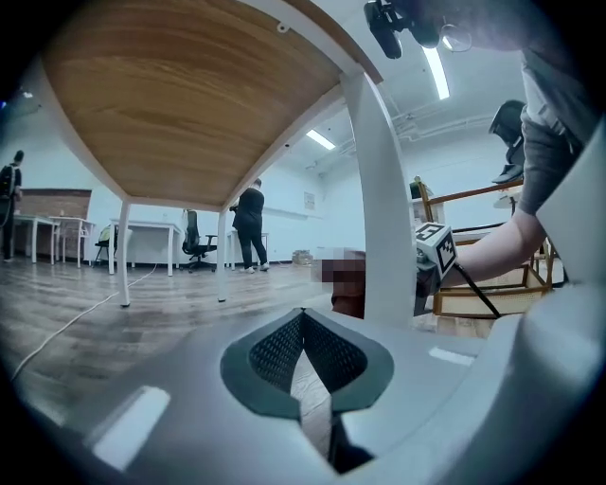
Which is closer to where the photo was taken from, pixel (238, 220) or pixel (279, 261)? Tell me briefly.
The nearer one is pixel (238, 220).
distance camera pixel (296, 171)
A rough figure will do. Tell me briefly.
Maybe 4.1 metres.
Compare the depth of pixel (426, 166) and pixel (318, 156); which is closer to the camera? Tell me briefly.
It's pixel (426, 166).
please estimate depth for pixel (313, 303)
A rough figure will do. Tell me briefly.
Approximately 1.0 metres.
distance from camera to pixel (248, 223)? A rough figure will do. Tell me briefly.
Roughly 2.3 metres from the viewpoint.
